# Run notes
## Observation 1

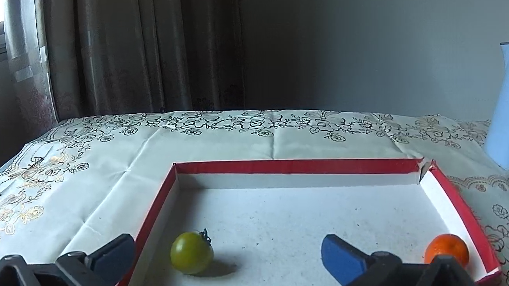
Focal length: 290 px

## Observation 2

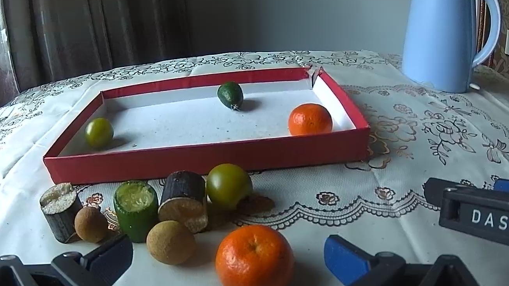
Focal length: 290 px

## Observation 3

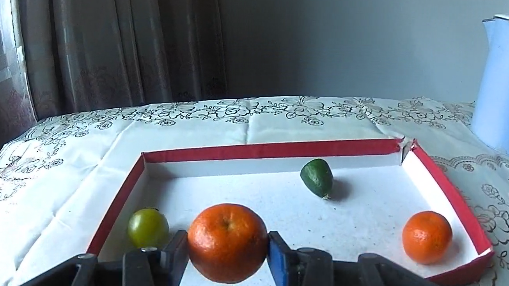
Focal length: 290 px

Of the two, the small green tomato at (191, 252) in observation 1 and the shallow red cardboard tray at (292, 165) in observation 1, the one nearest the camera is the small green tomato.
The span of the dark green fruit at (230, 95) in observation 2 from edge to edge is 1.3 in.
